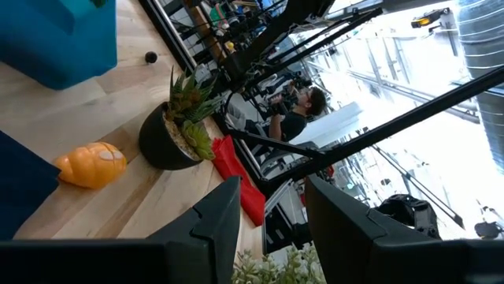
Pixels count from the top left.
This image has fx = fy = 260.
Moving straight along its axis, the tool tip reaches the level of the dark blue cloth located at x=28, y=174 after 7.9 cm.
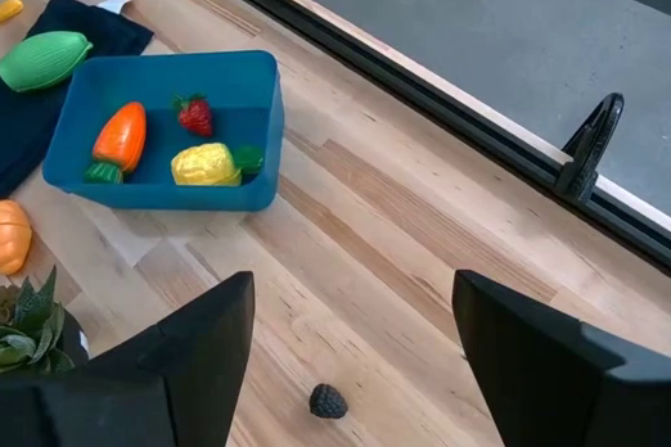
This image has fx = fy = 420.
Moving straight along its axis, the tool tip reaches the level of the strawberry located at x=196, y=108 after 29.3 cm.
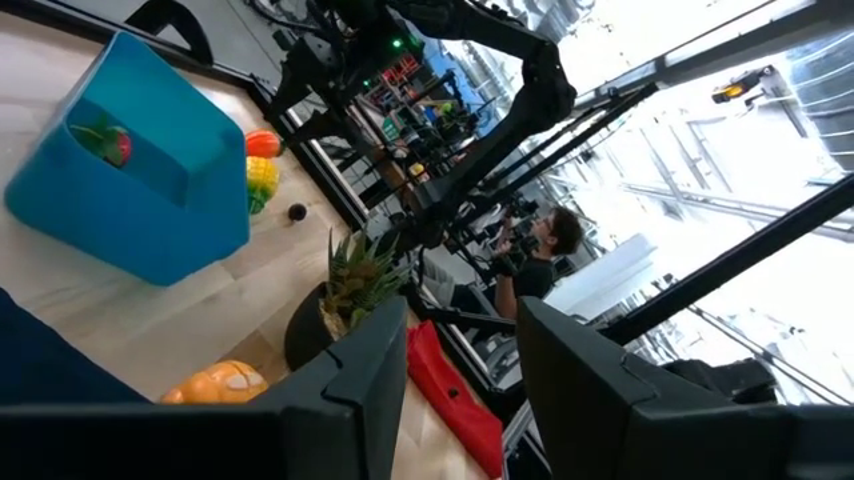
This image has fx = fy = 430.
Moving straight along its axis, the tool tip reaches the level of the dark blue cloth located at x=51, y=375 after 7.5 cm.
